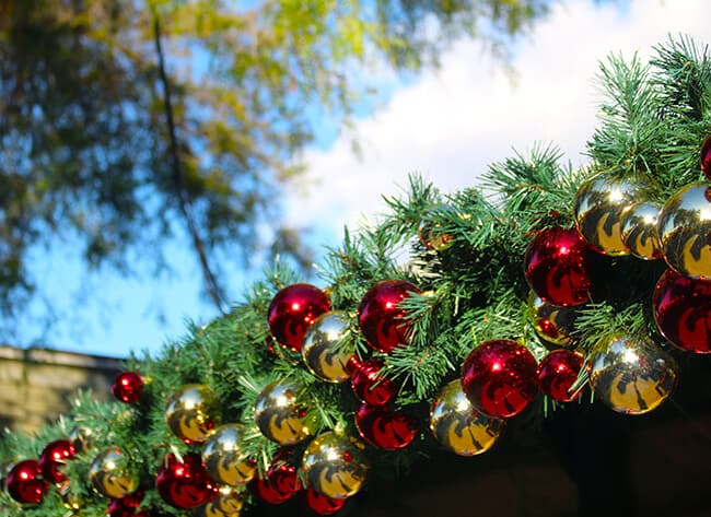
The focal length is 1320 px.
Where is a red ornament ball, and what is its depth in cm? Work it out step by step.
Location: (500, 377)
Endpoints: (493, 340), (506, 416)
Apparent size = √((506 − 493)² + (416 − 340)²) = 77 px
Physical size ≈ 7.7 cm
Depth = focal length × physical size / apparent size = 1320 × 7.7 / 77 = 132.0 cm
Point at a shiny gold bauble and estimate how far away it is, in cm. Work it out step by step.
Location: (631, 374)
Endpoints: (589, 364), (675, 384)
Apparent size = √((675 − 589)² + (384 − 364)²) = 88 px
Physical size ≈ 8.3 cm
Depth = focal length × physical size / apparent size = 1320 × 8.3 / 88 = 124.5 cm
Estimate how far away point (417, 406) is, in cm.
148.3
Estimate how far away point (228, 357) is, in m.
1.770
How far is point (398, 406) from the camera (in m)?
1.469
